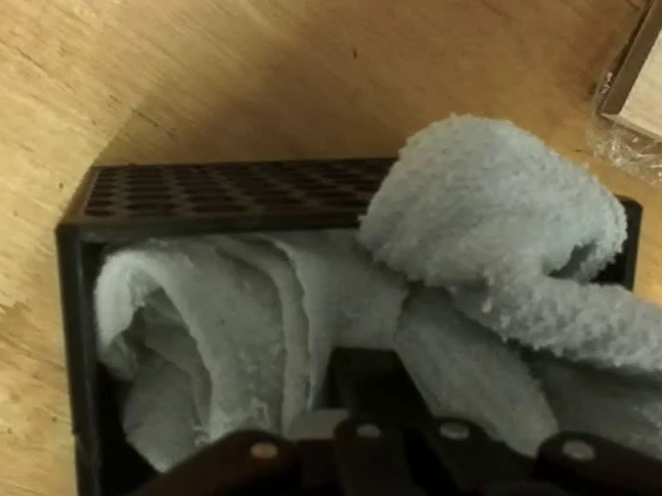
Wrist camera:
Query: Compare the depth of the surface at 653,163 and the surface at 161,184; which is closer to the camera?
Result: surface at 161,184
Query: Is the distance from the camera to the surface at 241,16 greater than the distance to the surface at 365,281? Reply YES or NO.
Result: YES
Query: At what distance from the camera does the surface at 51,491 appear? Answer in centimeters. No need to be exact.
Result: 30
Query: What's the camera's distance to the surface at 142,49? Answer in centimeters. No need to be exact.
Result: 27
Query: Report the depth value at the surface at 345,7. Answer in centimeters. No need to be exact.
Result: 29
